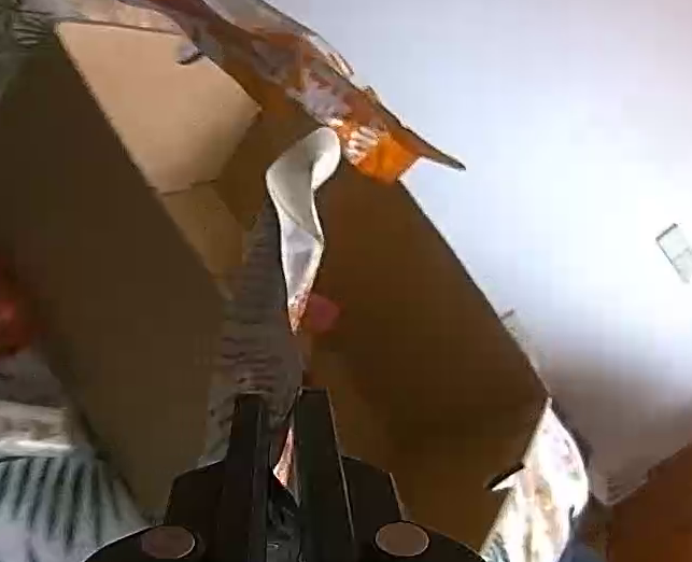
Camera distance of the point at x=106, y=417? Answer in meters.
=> Around 0.293 m.
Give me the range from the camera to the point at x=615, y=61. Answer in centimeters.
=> Around 182.5 cm.
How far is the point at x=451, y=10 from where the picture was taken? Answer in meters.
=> Around 1.965 m.
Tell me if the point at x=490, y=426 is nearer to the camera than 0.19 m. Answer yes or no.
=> No.
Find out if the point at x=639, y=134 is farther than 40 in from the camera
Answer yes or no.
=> Yes.
